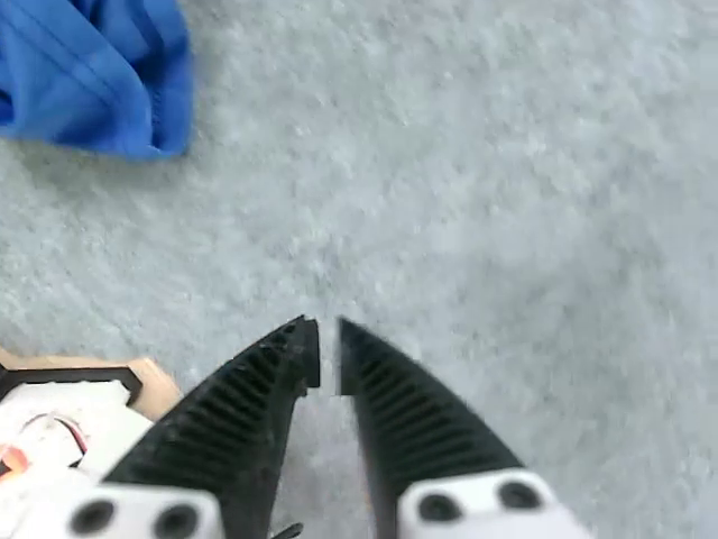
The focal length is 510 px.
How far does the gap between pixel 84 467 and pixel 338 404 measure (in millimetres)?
127

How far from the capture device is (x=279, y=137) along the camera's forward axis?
21.9 cm

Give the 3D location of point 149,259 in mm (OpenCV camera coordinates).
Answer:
(-93, -1, 235)

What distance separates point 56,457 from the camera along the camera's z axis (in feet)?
0.811

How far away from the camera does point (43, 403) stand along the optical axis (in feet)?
0.802

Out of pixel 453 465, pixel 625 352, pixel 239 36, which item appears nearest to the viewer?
pixel 453 465

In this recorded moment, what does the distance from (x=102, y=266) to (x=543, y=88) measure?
210 millimetres

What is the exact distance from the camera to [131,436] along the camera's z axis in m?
0.255

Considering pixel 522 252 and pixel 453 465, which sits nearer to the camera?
pixel 453 465

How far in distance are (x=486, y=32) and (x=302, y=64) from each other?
0.076m

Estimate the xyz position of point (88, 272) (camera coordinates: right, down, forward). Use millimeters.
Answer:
(-121, 5, 234)

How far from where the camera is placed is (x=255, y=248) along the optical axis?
0.236 meters

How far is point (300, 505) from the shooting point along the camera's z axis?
293 mm

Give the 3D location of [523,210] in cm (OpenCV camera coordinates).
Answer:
(7.9, -2.4, 23.5)

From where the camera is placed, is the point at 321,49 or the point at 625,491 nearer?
the point at 321,49

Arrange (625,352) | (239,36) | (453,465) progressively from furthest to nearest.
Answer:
(625,352), (239,36), (453,465)

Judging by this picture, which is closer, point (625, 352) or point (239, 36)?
point (239, 36)

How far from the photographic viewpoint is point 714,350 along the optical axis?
0.273 meters

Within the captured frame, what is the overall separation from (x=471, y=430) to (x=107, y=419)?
0.708 ft

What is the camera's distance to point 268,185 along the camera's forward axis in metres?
0.226

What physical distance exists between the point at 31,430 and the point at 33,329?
0.049 metres

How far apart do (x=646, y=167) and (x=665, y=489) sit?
0.201 m

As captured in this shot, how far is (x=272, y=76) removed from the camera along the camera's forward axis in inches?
8.26
